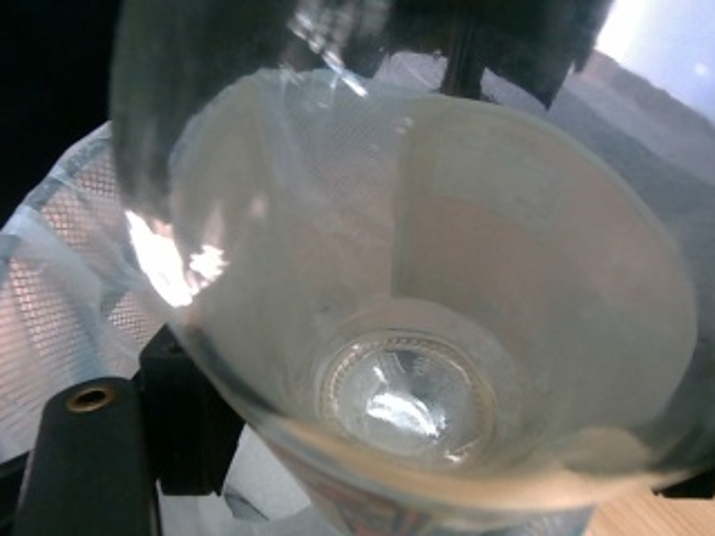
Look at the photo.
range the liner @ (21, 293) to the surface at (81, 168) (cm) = 6.5
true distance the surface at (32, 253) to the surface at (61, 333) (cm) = 3.9
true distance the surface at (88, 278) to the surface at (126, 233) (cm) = 3.0
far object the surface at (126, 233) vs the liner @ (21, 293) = surface at (126, 233)
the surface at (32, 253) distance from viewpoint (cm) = 21.0
